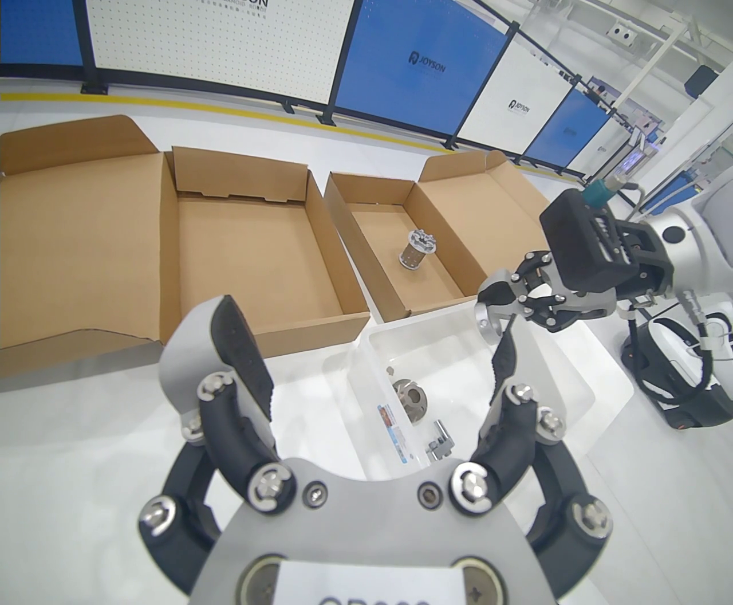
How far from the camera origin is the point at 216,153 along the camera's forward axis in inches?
15.63

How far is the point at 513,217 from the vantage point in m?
0.589

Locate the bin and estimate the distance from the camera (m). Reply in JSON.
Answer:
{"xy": [452, 350], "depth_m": 0.448}

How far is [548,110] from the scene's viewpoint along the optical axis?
92.24 inches

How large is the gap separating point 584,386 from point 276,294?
17.48 inches

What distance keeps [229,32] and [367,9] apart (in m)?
0.747

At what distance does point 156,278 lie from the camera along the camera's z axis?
10.65 inches

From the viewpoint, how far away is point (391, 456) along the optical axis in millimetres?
286

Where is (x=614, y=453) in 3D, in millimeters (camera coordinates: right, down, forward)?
(1055, 636, 1076)

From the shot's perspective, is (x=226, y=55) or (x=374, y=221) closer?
(x=374, y=221)

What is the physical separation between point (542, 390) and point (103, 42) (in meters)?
1.940

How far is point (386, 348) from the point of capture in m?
0.359

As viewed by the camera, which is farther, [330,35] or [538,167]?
[538,167]

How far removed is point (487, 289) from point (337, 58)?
190.2cm

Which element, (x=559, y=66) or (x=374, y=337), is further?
(x=559, y=66)

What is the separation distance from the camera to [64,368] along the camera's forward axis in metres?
0.253

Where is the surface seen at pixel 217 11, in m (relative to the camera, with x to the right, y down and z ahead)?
(-0.692, -1.362, 1.155)

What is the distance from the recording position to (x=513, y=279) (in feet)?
0.916
